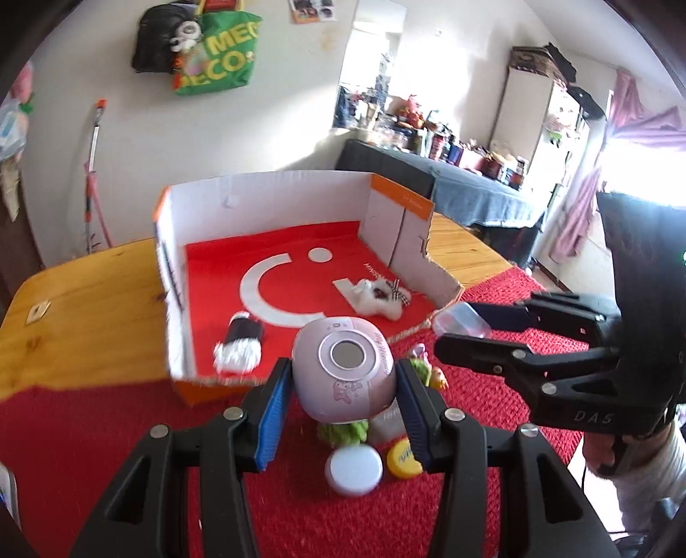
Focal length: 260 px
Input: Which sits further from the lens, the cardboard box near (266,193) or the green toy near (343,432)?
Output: The farther one is the cardboard box.
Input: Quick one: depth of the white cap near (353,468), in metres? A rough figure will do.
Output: The depth is 0.15 metres.
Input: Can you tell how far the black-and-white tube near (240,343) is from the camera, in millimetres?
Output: The depth is 188 millimetres.
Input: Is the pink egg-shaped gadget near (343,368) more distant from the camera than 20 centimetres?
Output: no
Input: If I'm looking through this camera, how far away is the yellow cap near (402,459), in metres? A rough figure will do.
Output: Around 0.16 metres.
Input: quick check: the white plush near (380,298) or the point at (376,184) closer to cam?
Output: The white plush near (380,298), it seems.
